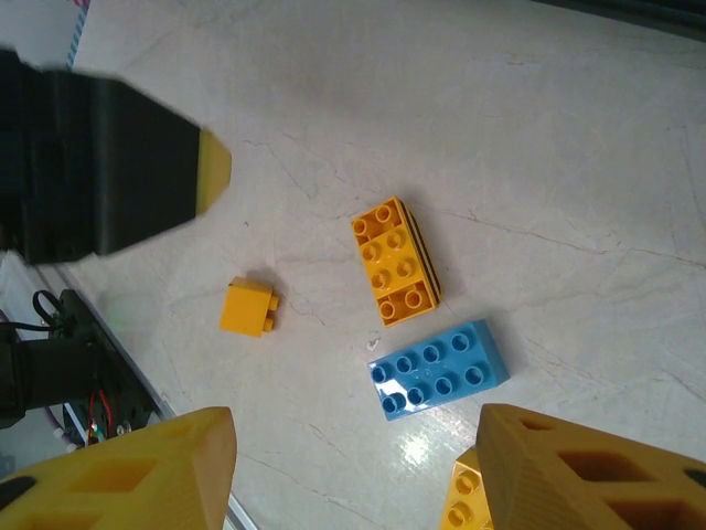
1. If the items were listed from top to bottom as they appear in the image, would the blue brick seen at (x=438, y=369) come after the yellow-orange brick seen at (x=396, y=262)?
yes
2. If this picture were rotated 90 degrees counterclockwise, which of the yellow-orange brick seen at (x=396, y=262) or the blue brick seen at (x=438, y=369) would be further left?
the yellow-orange brick
